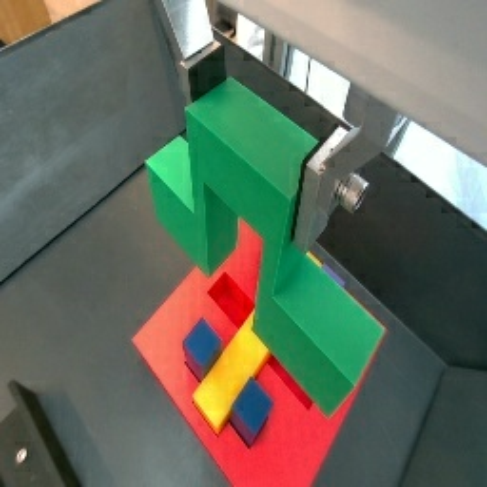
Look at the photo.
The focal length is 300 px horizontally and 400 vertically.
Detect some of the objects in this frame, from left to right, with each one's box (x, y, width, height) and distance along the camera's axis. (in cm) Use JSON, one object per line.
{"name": "black metal bracket", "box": [0, 380, 80, 107], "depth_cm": 34.8}
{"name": "red board", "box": [133, 224, 223, 263], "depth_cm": 32.3}
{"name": "blue block", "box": [183, 320, 40, 60], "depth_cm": 30.6}
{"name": "yellow block", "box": [192, 314, 78, 120], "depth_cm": 33.1}
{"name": "blue block", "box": [230, 379, 42, 68], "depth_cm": 28.3}
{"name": "blue block", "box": [321, 264, 25, 23], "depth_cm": 35.0}

